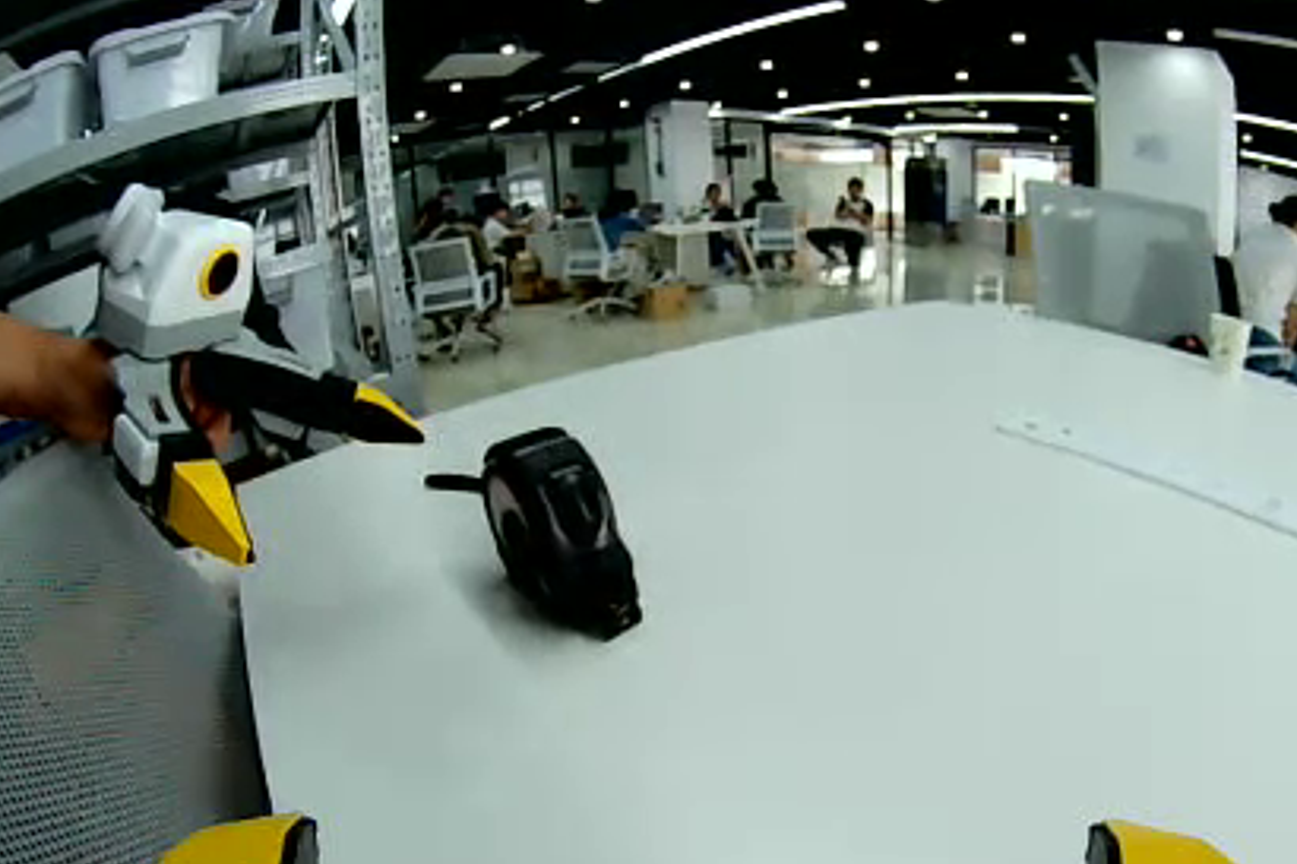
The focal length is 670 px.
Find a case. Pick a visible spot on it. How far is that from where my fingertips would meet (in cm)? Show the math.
Where the fingertips would meet: pixel (725, 806), depth ≈ 12.5 cm
Case: pixel (561, 530), depth ≈ 30.4 cm
Ahead = object depth − fingertip depth = 30.4 − 12.5 = 17.9 cm
Right of the fingertips ≈ -7.0 cm
Down from the fingertips ≈ -4.8 cm
Straight-line distance = √(ahead² + right² + down²) = √(17.9² + (-7.0)² + (-4.8)²) = 19.8 cm
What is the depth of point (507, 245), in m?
5.079
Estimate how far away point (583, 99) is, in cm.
512.1
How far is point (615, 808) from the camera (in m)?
0.221
